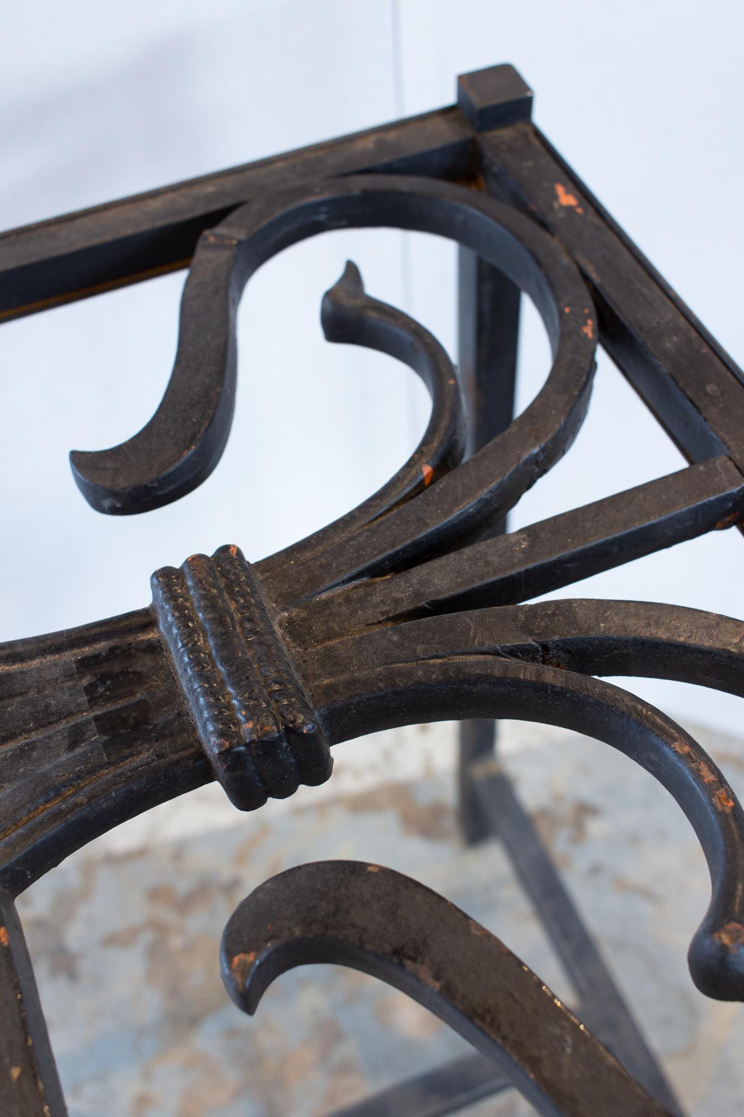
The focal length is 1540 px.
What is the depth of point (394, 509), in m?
0.53
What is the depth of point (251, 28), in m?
0.76
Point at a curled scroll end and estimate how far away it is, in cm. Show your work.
Pixel: (141, 475)
Edge pixels: (76, 483), (217, 461)
Span in pixels = sqrt((217 - 76)^2 + (483 - 461)^2) = 143 px
Actual span ≈ 4.9 cm
Depth = focal length * actual span / span in pixels = 1540 * 4.9 / 143 = 52.8 cm
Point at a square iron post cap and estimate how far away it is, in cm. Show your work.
Pixel: (494, 97)
Edge pixels: (457, 95), (531, 99)
Span in pixels = sqrt((531 - 457)^2 + (99 - 95)^2) = 74 px
Actual span ≈ 3.1 cm
Depth = focal length * actual span / span in pixels = 1540 * 3.1 / 74 = 64.5 cm
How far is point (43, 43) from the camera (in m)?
0.71
